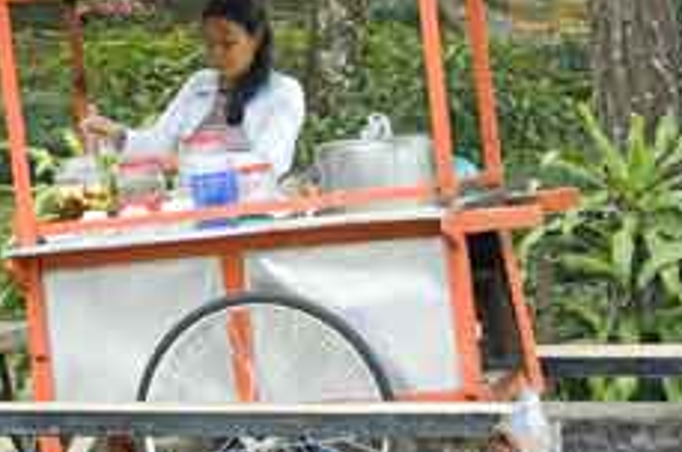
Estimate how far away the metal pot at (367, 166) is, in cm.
698.8
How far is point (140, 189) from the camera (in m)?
7.590
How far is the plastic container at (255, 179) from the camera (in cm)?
714.1
